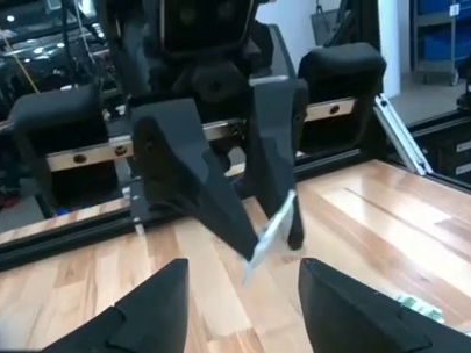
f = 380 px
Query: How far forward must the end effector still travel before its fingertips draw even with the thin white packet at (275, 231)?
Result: roughly 3.7 cm
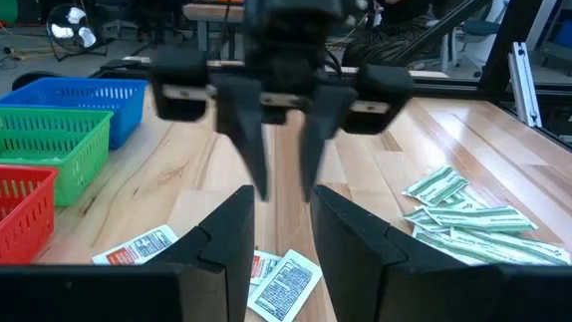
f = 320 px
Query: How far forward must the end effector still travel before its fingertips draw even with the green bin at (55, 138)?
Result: roughly 25.2 cm
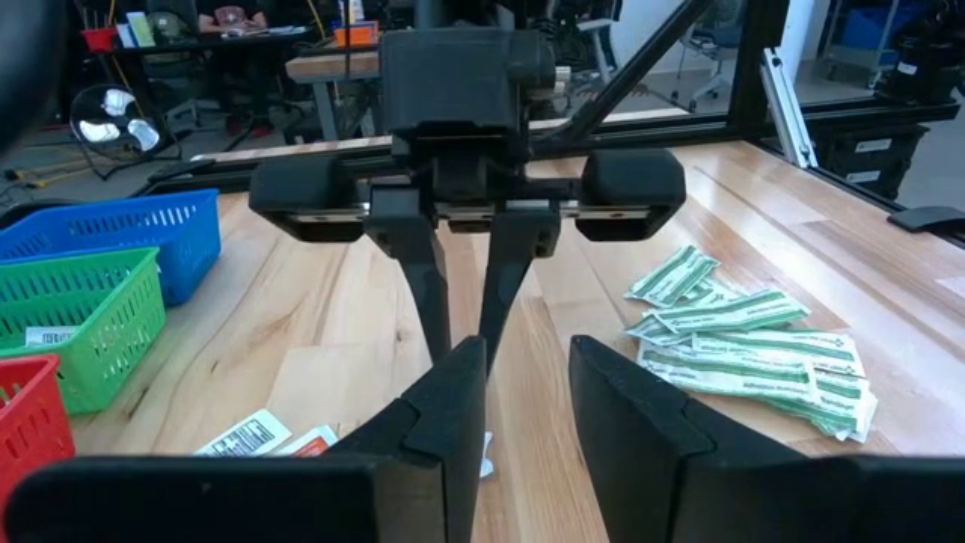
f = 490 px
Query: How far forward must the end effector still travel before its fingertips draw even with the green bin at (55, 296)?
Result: roughly 21.4 cm
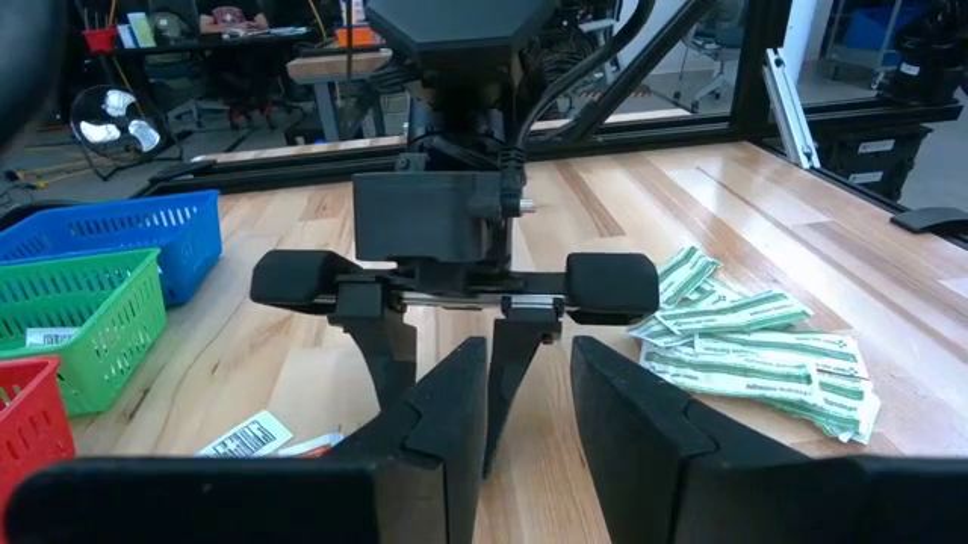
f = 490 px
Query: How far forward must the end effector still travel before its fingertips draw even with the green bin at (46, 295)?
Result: roughly 21.6 cm
